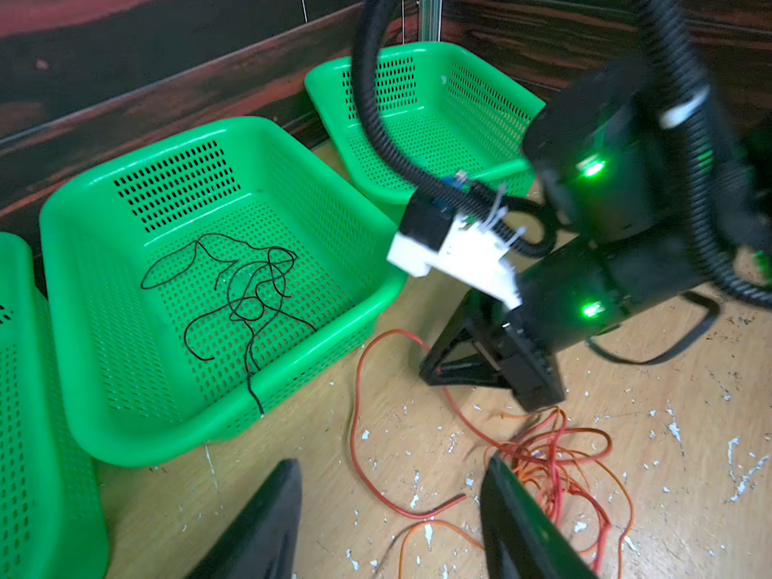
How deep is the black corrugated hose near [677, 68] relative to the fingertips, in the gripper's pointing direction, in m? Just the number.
0.068
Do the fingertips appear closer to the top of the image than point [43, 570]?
yes
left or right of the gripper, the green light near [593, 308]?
right
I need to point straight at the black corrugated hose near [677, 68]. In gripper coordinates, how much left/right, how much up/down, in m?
right 0.099, up 0.101
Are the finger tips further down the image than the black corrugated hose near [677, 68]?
yes
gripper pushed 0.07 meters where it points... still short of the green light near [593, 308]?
yes
